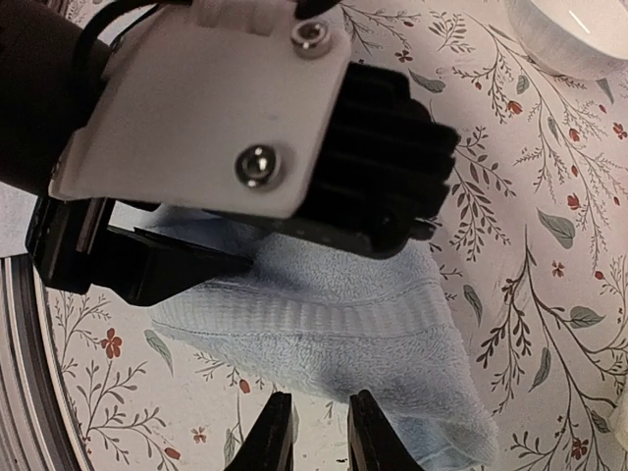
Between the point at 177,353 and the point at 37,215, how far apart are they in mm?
119

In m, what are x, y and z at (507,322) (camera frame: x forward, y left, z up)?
(0.165, -0.110, -0.051)

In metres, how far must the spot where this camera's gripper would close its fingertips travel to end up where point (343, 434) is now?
0.09

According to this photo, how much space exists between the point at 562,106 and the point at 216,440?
1.081 feet

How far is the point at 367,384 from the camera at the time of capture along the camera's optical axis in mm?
122

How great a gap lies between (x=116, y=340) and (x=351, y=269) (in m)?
0.16

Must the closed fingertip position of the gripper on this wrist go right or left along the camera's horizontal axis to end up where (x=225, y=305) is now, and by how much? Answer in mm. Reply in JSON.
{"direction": "left", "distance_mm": 41}

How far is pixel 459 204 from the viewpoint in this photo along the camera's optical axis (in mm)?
184

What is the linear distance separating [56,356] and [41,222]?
16.5 centimetres

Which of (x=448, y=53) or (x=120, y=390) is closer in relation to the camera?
(x=120, y=390)

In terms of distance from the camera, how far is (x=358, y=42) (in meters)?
0.22

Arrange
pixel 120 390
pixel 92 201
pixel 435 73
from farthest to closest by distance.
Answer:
pixel 435 73 → pixel 120 390 → pixel 92 201

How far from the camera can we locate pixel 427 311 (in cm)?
13.3

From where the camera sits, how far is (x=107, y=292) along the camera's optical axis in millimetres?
189

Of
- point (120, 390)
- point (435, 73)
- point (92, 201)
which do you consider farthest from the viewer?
point (435, 73)

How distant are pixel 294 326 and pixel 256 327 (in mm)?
17

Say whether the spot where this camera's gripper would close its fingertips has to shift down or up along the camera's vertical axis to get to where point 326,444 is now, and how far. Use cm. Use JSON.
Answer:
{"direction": "down", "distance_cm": 6.3}

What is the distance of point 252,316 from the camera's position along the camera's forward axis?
13.8 centimetres

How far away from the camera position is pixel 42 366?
0.18 meters

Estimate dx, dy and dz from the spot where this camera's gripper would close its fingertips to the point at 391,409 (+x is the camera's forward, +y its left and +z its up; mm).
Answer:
(27, -29, -19)

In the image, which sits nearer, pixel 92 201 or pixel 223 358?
pixel 92 201

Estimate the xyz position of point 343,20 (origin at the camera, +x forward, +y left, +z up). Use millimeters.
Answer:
(225, -22, 167)

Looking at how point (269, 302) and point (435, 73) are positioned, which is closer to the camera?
point (269, 302)

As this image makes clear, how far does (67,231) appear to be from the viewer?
2.84 inches

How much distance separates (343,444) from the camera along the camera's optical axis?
158mm

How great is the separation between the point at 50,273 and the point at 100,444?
0.596 ft

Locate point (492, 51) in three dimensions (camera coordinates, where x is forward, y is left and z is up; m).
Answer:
(0.209, -0.138, 0.142)
